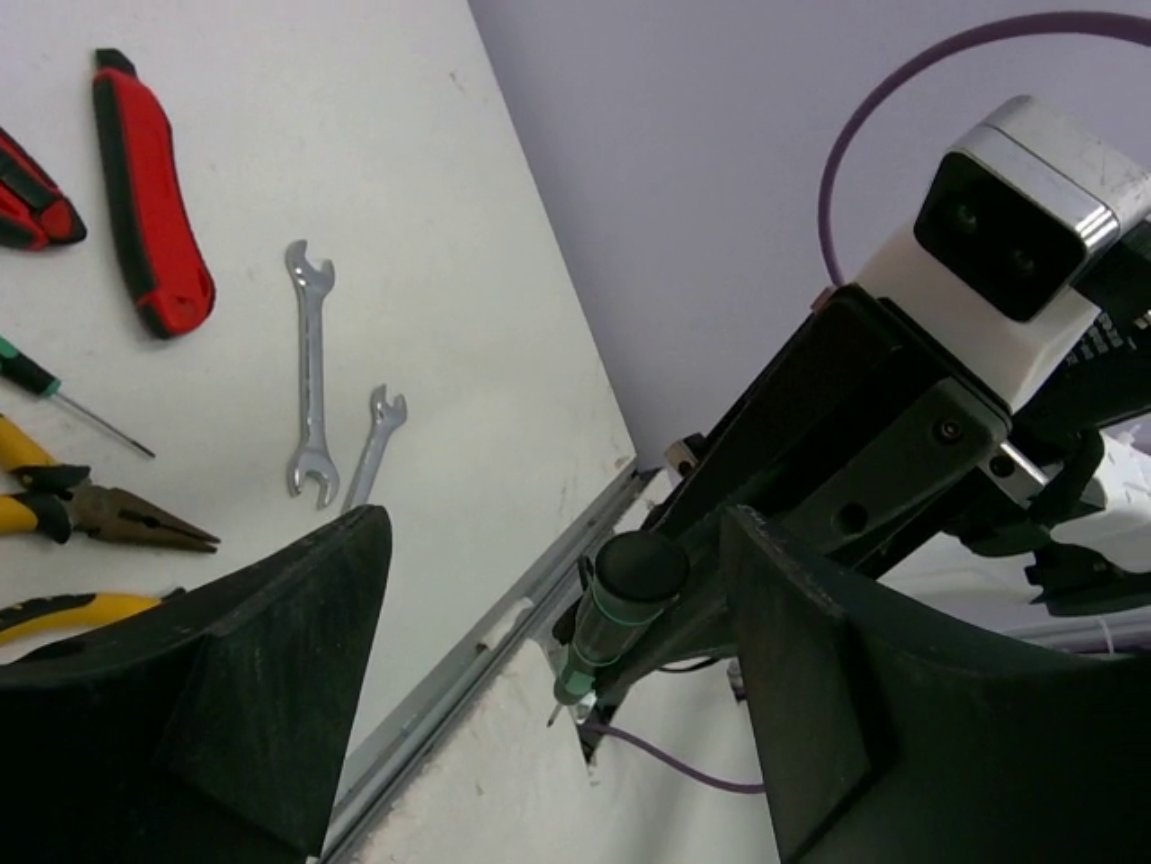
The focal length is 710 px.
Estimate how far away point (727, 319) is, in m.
0.81
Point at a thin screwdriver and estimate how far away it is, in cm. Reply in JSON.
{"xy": [54, 389], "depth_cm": 29.0}
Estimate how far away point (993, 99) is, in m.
0.66
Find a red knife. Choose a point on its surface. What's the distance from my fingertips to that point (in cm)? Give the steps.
Where the fingertips would meet: pixel (552, 518), depth ≈ 14.9 cm
Red knife: pixel (151, 191), depth ≈ 34.0 cm
Forward = object depth − fingertip depth = 34.0 − 14.9 = 19.1 cm
Right of the fingertips ≈ -20.4 cm
Down from the fingertips ≈ -13.8 cm
Straight-line distance = √(forward² + right² + down²) = √(19.1² + (-20.4)² + (-13.8)²) = 31.2 cm
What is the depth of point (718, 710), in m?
0.84
